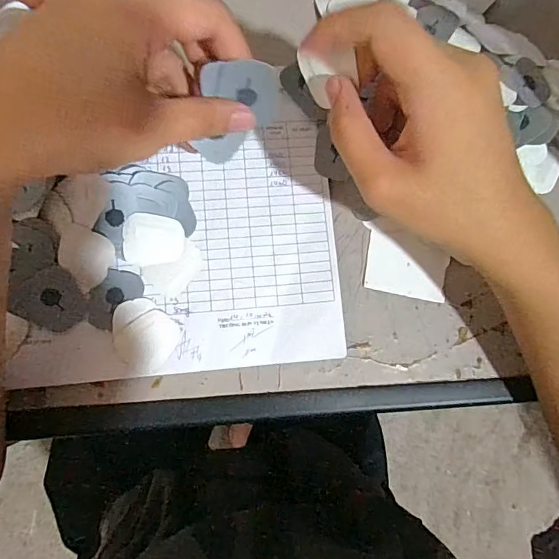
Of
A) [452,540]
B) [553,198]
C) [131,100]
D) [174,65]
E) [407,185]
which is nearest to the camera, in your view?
[131,100]

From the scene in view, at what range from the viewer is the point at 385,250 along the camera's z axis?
31.8 cm

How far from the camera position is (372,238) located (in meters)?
0.32

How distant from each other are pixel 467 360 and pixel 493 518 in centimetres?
102.2

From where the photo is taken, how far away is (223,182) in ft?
1.01

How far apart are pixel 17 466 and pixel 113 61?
108.3 centimetres

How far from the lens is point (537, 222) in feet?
0.76

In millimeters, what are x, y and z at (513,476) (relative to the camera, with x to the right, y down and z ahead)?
(573, 480, 1111)

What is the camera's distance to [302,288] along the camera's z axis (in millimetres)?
303

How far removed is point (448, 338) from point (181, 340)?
185 millimetres

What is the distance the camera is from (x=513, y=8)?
340 mm

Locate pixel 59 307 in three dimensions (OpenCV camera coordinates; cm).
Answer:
(-14.0, 1.8, 28.6)

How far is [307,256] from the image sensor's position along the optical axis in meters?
0.31

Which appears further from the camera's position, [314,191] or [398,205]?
[314,191]

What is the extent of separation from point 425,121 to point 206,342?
18.5cm

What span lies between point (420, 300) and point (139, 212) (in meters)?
0.20

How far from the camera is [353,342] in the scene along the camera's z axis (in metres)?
0.31

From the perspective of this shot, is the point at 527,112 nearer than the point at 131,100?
No

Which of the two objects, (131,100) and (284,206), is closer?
(131,100)

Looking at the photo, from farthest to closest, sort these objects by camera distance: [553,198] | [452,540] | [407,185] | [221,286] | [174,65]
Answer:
[452,540]
[553,198]
[221,286]
[174,65]
[407,185]

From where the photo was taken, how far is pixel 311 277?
305mm

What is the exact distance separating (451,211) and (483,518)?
1156mm

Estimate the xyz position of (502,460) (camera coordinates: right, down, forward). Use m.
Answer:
(0.547, 0.445, 1.117)
